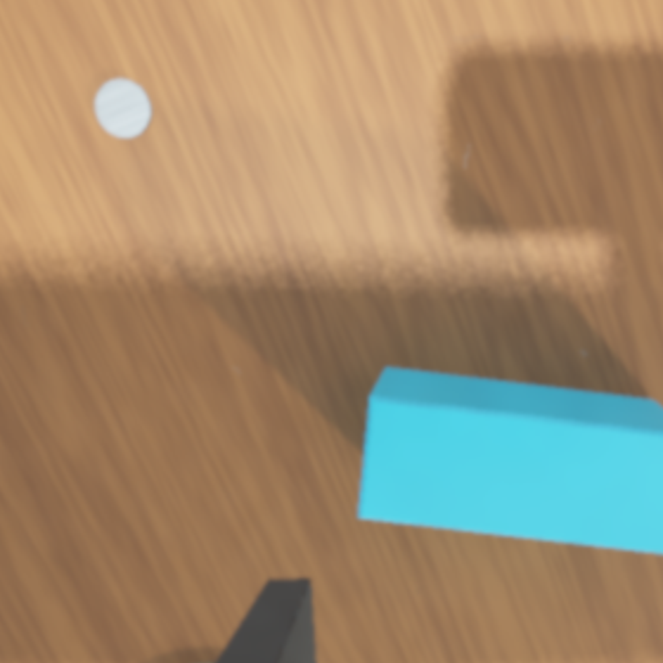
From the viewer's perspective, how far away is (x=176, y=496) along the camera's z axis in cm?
29.1

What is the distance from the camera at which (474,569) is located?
10.87 inches

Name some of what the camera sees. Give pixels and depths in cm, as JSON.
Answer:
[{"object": "block", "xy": [524, 460], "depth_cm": 21.5}, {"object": "coin", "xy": [124, 107], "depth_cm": 27.3}]

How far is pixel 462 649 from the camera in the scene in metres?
0.281

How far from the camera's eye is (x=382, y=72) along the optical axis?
259 mm

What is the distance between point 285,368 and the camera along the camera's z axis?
0.278m

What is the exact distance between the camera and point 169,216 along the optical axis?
27.8 cm

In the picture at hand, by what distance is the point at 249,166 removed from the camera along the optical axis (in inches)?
10.67

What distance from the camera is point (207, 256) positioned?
277mm
